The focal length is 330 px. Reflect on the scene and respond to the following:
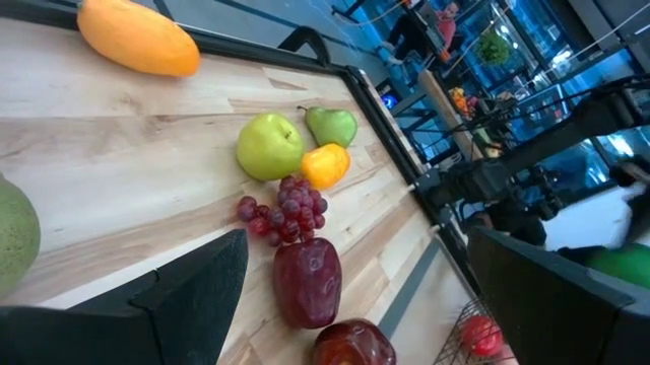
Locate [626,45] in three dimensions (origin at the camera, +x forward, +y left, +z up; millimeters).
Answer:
(3561, -3253, 1541)

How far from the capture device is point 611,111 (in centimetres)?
56.4

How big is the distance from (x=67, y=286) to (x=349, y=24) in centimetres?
459.7

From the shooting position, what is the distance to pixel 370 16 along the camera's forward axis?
4190mm

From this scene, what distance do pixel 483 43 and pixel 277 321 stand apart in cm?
244.1

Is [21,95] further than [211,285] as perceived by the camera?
Yes

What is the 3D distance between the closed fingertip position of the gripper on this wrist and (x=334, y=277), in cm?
21.7

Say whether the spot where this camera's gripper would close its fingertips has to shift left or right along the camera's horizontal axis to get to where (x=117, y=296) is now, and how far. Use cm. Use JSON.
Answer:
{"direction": "left", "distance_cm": 5.1}

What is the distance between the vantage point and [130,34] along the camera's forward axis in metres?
0.293

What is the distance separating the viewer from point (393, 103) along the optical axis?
106.88 inches

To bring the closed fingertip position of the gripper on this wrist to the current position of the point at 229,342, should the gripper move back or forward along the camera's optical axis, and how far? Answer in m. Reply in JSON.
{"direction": "forward", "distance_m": 0.159}

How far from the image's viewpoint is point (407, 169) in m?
0.768

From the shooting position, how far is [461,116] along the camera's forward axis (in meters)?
1.962

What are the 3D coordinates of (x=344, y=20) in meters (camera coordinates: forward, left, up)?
(4.284, -0.219, 2.165)

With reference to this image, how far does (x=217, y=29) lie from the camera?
6.773 feet

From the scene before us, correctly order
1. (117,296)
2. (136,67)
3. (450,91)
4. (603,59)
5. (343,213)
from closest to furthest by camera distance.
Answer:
(117,296) → (136,67) → (343,213) → (450,91) → (603,59)

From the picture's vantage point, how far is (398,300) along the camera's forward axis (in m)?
0.488

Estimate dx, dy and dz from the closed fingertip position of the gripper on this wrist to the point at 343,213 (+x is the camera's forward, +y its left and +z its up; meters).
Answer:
(0.386, -0.014, -0.022)

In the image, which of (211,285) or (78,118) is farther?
(78,118)

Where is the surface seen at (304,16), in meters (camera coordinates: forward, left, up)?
(3.323, 0.242, 1.722)

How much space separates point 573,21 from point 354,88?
4279 mm

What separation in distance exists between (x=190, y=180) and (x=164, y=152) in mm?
36

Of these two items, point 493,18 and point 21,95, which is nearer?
point 21,95

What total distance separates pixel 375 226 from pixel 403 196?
0.604 feet

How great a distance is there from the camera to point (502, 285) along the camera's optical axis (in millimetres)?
89

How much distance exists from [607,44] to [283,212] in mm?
4825

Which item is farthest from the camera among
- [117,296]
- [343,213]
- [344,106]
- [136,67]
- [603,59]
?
[603,59]
